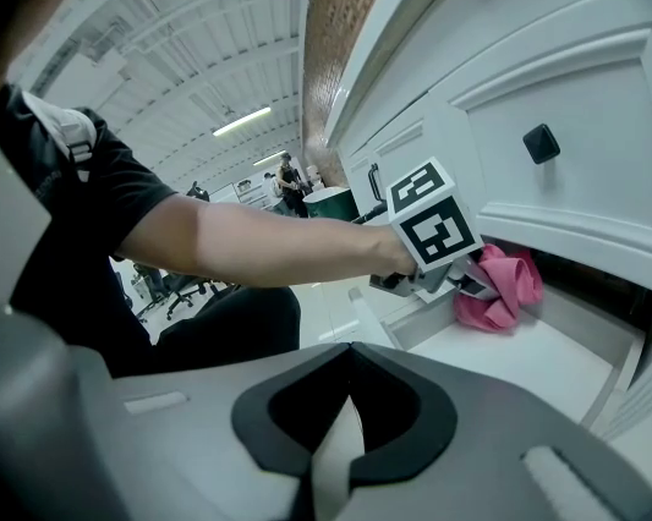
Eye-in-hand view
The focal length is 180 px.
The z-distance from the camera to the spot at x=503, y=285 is 6.2 inches.
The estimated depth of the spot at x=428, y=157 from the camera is 10.1 inches.
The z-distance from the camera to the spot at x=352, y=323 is 32.7 inches.
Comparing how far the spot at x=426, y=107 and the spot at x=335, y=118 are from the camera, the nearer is the spot at x=426, y=107.
